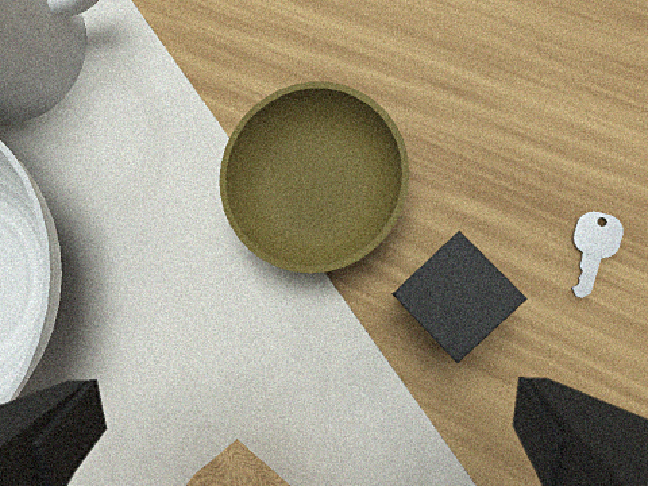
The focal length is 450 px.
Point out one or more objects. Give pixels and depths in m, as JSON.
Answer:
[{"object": "mug", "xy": [4, 54], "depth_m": 0.211}, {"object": "cube", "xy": [459, 296], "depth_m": 0.164}, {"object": "bowl", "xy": [313, 177], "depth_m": 0.210}, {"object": "key", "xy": [594, 246], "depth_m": 0.183}]

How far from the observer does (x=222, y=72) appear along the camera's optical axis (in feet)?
0.762

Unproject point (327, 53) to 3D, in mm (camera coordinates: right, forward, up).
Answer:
(2, 221, 93)

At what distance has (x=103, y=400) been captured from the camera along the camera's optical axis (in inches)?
8.94

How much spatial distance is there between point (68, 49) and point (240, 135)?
0.356ft

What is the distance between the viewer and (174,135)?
0.761ft

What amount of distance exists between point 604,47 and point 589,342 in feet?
0.427

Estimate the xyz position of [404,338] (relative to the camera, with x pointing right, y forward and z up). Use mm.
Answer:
(36, 201, -43)

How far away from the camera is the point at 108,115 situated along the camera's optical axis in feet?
0.791

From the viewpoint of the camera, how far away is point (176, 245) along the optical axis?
0.226 meters

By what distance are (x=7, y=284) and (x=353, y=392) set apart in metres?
0.182

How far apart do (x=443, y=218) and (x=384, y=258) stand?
0.033 meters

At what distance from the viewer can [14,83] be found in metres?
0.224

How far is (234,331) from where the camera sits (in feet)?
0.708

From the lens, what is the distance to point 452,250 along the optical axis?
0.166 m
